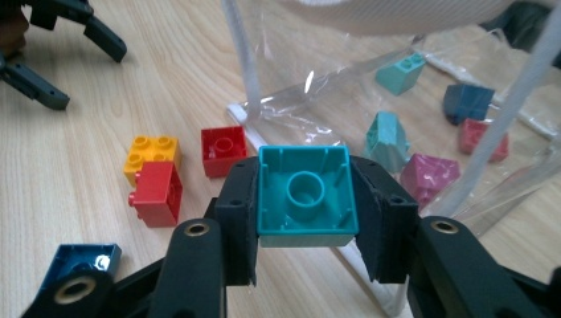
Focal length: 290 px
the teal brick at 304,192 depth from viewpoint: 9.7 centimeters
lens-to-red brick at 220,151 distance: 20.3 centimeters
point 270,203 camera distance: 9.4 centimeters
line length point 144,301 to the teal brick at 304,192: 5.5 centimeters
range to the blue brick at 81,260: 16.3 centimeters
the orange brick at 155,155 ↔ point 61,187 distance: 7.3 centimeters
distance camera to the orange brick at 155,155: 19.7 centimeters
